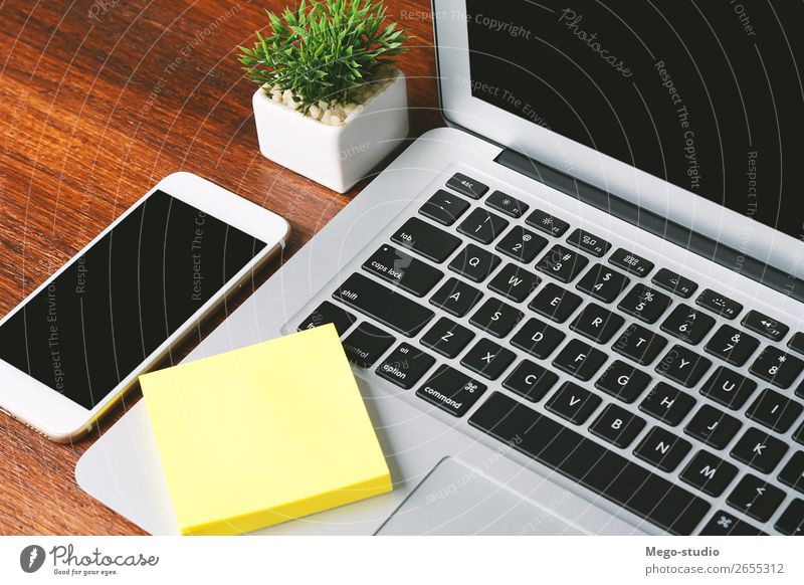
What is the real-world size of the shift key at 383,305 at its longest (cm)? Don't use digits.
Four centimetres.
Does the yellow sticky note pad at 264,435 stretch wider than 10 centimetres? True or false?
False.
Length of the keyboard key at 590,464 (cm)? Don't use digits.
Nine centimetres.
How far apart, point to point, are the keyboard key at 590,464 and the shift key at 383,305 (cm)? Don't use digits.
Eleven centimetres.
